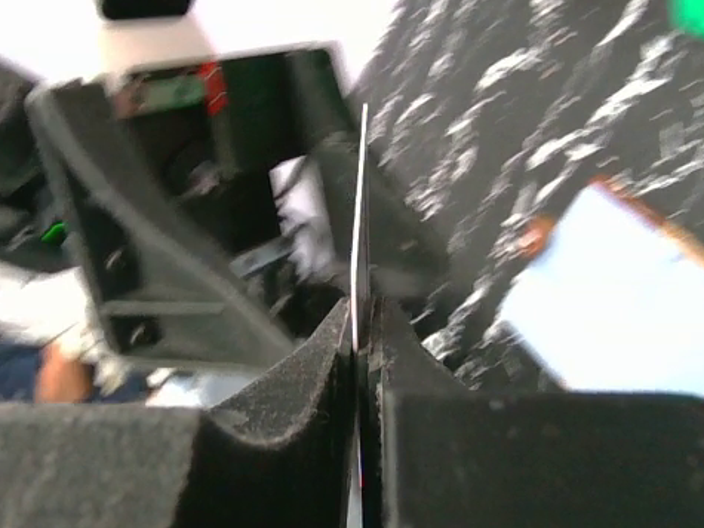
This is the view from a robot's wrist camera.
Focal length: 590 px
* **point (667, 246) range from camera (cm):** 27.2
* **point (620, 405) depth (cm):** 3.3
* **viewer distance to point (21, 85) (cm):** 25.3
